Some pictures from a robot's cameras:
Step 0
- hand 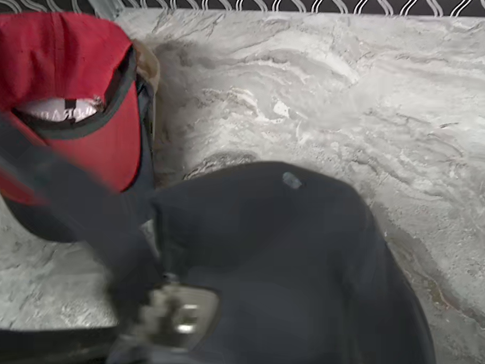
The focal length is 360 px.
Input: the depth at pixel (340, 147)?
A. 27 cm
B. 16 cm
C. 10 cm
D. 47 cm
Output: D
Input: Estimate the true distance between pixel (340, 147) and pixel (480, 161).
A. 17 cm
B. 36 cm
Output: A
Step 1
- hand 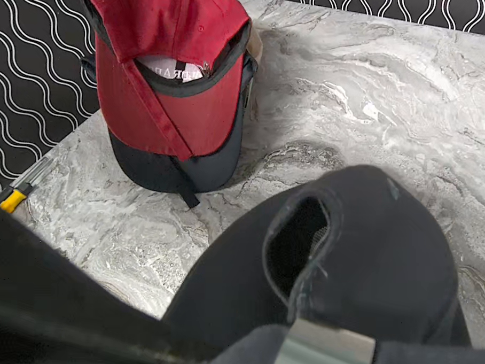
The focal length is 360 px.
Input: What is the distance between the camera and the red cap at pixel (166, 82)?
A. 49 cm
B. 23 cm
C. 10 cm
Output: A
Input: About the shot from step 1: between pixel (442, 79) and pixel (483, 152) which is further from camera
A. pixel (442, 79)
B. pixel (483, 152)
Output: A
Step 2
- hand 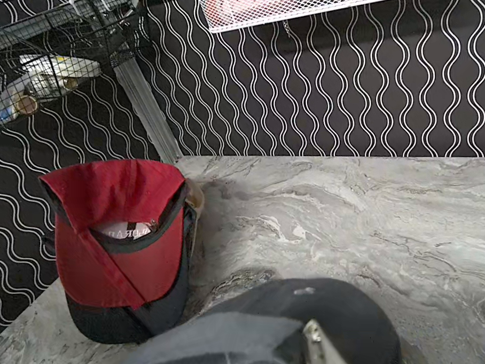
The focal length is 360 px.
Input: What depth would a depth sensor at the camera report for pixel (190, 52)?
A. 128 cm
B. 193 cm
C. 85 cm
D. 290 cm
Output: C
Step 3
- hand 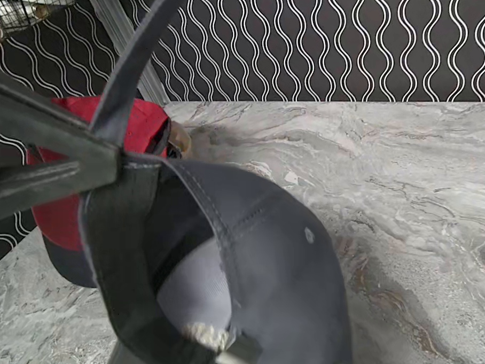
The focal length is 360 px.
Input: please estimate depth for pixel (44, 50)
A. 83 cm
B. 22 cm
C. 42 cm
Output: A
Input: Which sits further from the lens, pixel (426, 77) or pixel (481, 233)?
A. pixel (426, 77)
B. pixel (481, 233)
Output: A
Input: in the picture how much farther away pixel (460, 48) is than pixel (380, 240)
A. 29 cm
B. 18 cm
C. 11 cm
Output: C
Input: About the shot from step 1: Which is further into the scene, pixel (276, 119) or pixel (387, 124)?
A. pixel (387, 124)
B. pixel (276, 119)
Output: B
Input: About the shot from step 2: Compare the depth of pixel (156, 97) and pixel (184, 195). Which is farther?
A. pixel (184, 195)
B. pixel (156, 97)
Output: B
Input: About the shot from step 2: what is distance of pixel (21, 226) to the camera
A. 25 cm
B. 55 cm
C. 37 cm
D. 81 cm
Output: D
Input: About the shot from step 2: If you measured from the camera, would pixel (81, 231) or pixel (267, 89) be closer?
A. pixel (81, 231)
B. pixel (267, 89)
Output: A
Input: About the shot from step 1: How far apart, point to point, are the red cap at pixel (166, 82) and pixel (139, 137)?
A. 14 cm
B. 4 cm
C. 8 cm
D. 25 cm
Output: C
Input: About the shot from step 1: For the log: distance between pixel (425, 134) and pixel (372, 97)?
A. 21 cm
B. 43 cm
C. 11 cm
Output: C
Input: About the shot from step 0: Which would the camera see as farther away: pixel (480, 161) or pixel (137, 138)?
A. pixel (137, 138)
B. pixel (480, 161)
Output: A
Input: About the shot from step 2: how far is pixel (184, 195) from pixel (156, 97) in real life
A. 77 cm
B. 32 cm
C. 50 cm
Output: C
